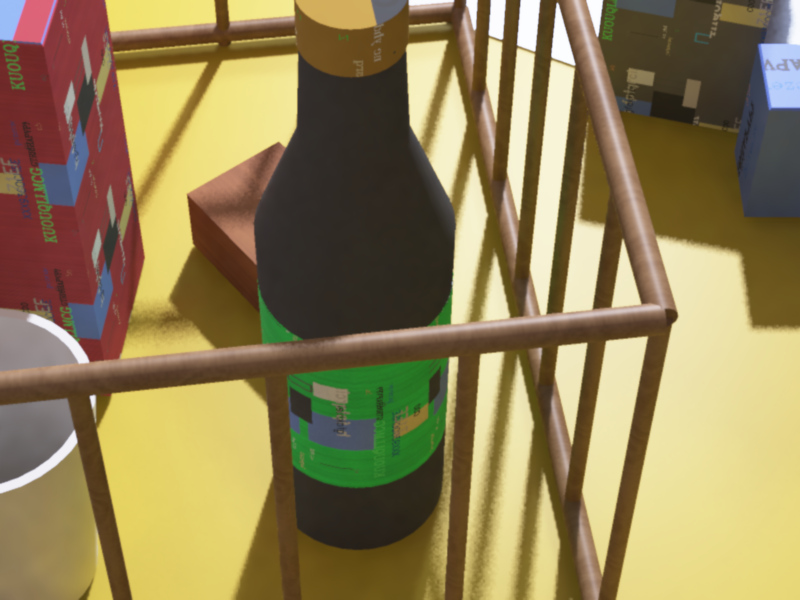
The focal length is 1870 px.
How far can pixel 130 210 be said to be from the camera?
0.687m

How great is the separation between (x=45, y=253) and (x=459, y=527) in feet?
0.567

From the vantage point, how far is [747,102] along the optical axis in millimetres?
733

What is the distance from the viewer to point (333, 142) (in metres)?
0.505

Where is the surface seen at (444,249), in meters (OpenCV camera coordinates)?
(0.013, -0.015, 0.544)

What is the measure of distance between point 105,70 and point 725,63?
0.834ft

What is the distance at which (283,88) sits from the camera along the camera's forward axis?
78.2 cm

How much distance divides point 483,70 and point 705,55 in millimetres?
89

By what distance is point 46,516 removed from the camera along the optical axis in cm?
56.9

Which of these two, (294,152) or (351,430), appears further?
(351,430)

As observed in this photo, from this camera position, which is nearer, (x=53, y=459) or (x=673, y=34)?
(x=53, y=459)

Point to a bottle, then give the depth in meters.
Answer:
[358,272], 0.530 meters

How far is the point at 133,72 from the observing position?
0.787m

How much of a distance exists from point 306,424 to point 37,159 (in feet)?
0.388

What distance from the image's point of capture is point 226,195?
704 mm

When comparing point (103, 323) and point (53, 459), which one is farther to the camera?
point (103, 323)

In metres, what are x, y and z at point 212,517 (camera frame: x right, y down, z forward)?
(-0.066, 0.076, 0.653)

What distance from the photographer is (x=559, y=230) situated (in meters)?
0.608
